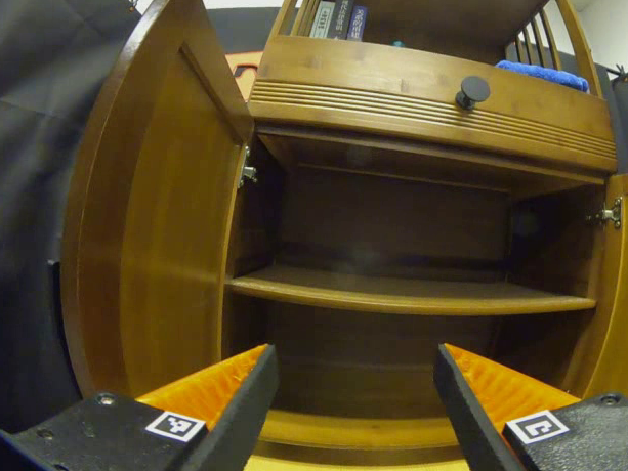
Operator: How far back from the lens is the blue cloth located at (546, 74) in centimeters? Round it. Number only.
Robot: 37
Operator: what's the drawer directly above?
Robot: the open cabinet compartment
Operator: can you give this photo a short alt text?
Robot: a gripper with orange fingers faces an open, empty wooden cabinet.
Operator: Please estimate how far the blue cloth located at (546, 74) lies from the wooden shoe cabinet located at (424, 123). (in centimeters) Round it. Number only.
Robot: 27
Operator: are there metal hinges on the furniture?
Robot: yes, metal hinges can be seen where the doors attach.
